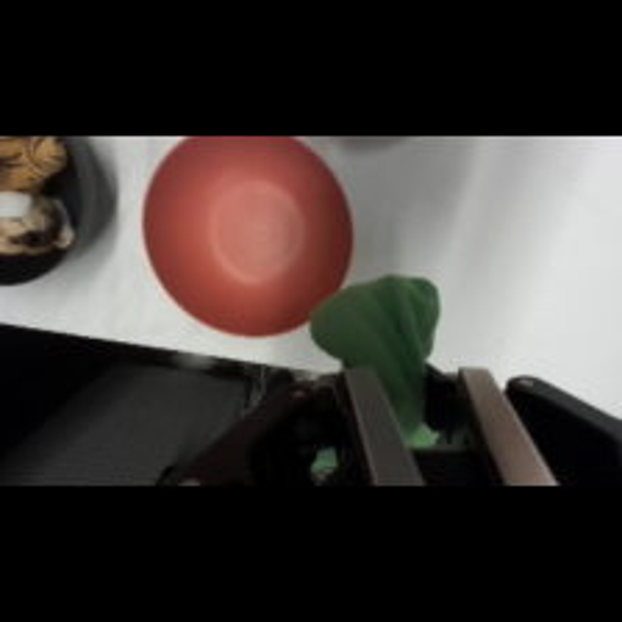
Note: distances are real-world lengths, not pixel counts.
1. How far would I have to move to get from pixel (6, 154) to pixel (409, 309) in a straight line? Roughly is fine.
0.35 metres
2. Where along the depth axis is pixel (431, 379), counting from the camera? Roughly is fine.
0.13 metres
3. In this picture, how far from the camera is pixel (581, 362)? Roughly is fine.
0.38 metres
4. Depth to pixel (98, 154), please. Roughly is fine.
0.32 metres
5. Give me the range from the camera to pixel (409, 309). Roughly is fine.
0.14 metres
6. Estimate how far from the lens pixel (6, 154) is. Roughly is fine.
0.28 metres
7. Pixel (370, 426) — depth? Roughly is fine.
0.09 metres
